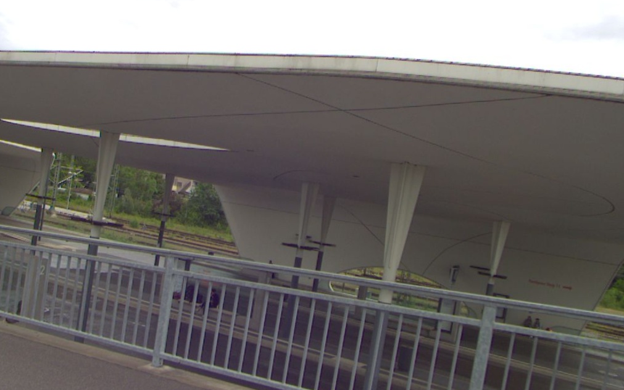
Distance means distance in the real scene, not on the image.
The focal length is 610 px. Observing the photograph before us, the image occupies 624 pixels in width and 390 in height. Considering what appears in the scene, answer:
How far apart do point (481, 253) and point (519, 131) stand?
34381mm

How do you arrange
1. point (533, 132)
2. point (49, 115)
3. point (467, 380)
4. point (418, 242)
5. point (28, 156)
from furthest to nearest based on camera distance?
point (28, 156) → point (418, 242) → point (467, 380) → point (49, 115) → point (533, 132)

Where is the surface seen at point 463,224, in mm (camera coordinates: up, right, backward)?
(-2032, 10041, -43764)

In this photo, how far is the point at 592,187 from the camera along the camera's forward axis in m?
14.2

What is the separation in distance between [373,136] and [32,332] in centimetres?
1326

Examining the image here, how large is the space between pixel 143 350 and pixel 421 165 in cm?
1175

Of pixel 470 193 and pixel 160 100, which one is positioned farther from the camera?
pixel 470 193

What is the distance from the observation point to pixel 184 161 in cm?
2880

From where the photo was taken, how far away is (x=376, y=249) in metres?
46.8

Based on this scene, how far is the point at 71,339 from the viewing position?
19580 millimetres

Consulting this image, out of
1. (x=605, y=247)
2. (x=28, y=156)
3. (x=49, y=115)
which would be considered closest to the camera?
(x=49, y=115)

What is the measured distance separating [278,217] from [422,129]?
38.8 metres

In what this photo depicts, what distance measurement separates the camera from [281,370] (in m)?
21.4

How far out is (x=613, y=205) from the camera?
17.1 metres

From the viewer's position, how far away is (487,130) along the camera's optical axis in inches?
438

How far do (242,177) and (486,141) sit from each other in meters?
20.2

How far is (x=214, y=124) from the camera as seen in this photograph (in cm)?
1376

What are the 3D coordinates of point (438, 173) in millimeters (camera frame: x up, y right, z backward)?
(476, 3035, -15824)

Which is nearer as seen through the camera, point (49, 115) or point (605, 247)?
point (49, 115)

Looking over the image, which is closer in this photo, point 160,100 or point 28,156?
point 160,100

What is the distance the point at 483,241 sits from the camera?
43978 mm

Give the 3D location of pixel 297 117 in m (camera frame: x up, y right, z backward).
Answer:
(1.45, -0.33, -12.22)

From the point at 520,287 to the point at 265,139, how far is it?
109ft
